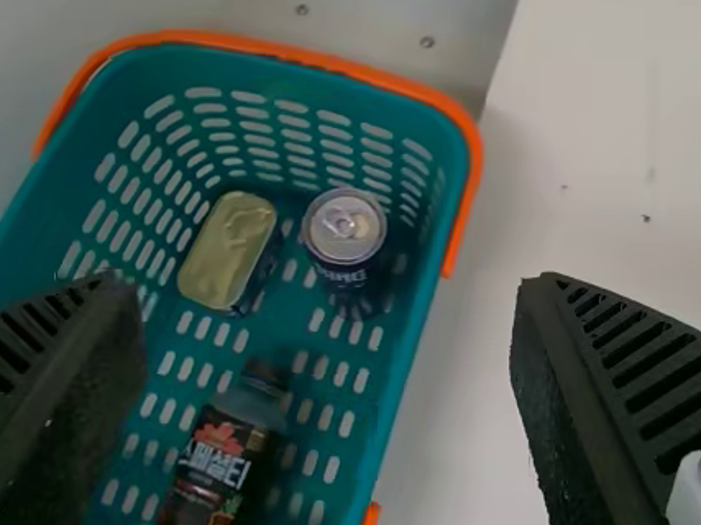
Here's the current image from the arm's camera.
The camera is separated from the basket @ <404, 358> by 33.9 cm.
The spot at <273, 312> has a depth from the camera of 56.6 cm.
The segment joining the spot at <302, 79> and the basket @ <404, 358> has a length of 21.4 cm.
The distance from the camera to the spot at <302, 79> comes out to 44.1 cm.
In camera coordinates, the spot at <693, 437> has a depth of 7.7 cm.
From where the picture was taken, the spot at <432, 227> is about 40.5 cm away.
